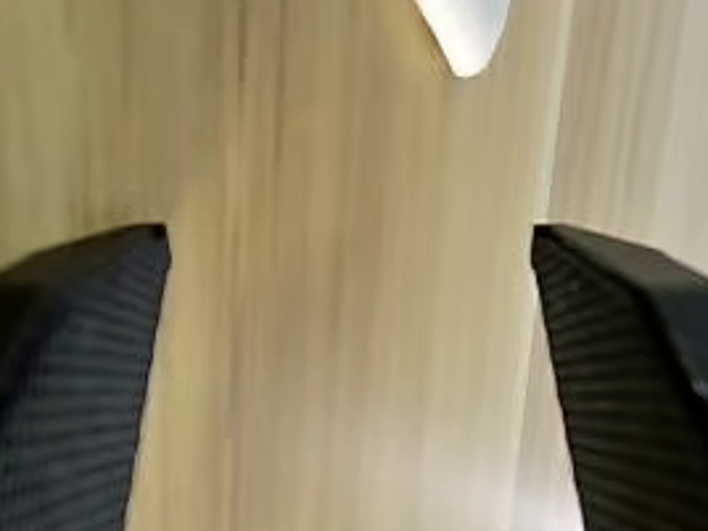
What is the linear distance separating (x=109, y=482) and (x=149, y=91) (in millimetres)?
50

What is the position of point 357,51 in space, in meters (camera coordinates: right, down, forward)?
(0.001, -0.037, 0.137)

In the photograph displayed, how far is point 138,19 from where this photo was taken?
0.320 feet

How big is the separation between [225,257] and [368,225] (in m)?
0.04

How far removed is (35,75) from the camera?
8.8 cm

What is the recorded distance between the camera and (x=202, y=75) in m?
0.11

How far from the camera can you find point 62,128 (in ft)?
0.30

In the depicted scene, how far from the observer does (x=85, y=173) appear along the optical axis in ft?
0.32

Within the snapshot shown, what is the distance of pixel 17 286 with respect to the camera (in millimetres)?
71

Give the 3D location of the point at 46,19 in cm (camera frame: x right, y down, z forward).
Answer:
(-3.5, -2.8, 8.7)

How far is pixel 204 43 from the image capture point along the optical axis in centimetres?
10.8

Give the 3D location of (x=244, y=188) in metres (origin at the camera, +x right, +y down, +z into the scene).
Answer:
(-0.017, -0.012, 0.122)

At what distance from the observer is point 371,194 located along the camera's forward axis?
152 mm

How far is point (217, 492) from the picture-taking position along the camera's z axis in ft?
0.44
